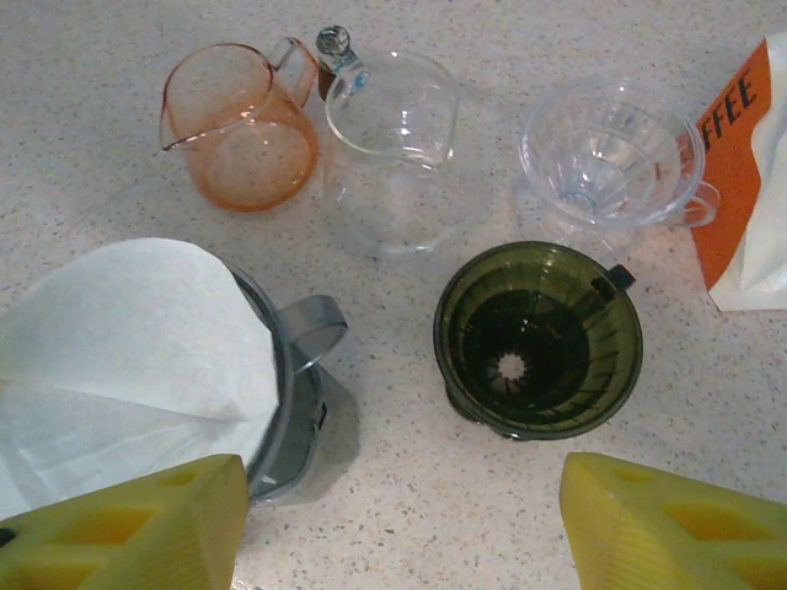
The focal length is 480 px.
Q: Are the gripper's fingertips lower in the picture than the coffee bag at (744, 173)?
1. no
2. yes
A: 2. yes
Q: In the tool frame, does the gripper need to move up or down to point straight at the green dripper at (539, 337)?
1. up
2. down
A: 2. down
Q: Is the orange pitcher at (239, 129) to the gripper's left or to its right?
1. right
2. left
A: 2. left
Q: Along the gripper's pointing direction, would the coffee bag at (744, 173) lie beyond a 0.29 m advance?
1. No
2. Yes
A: 1. No
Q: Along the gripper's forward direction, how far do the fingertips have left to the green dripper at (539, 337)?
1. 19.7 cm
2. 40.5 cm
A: 1. 19.7 cm
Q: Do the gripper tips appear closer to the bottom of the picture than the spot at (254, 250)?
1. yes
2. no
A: 1. yes
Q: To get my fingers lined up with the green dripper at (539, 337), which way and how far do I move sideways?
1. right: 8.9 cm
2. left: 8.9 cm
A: 1. right: 8.9 cm
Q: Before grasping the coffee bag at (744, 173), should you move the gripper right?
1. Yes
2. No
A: 1. Yes
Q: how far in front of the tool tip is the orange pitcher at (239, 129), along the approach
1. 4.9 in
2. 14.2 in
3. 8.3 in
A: 2. 14.2 in
